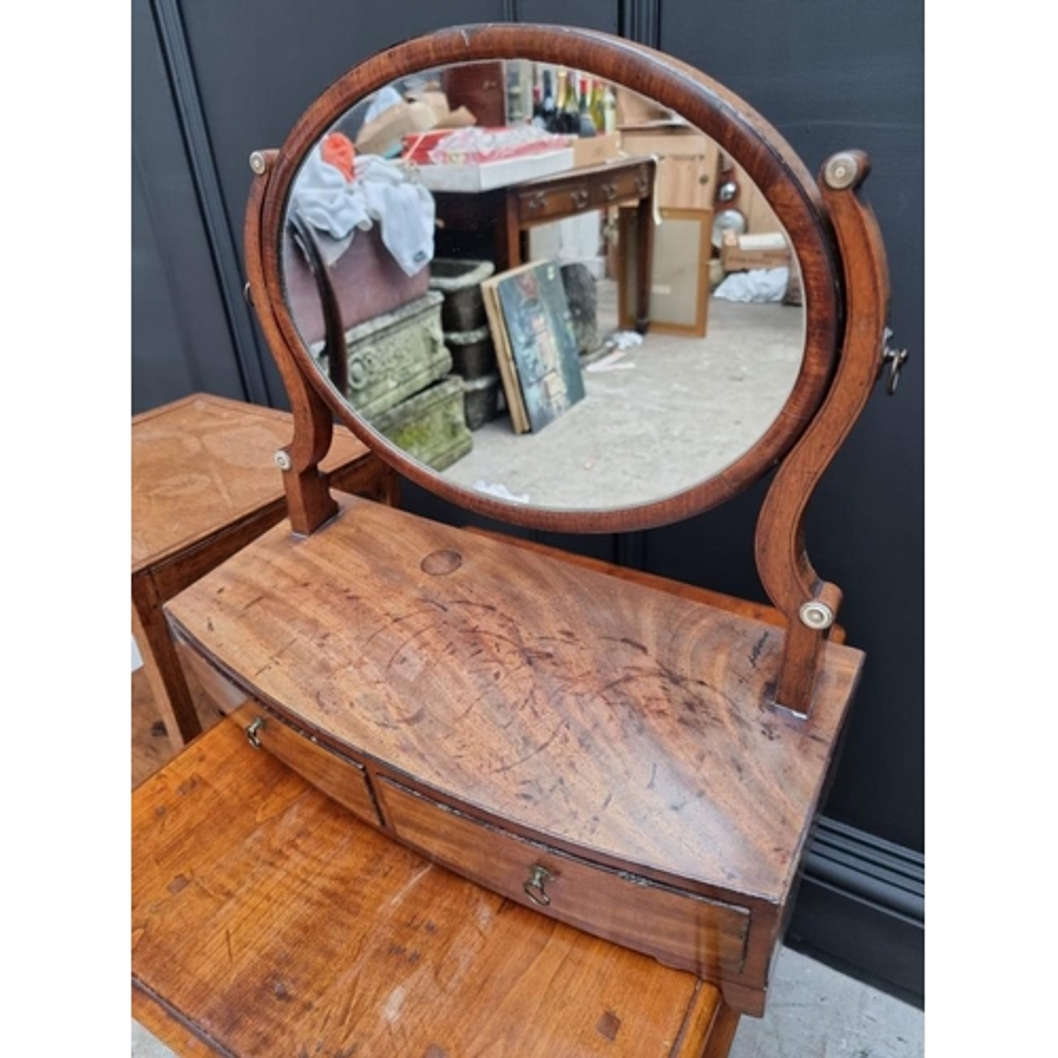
<question>If you measured the curved mirror support arm at (824, 439) with a tape, what would you get along its longest side?
(A) 34.0 centimetres
(B) 139.9 centimetres
(C) 69.0 centimetres</question>
<answer>A</answer>
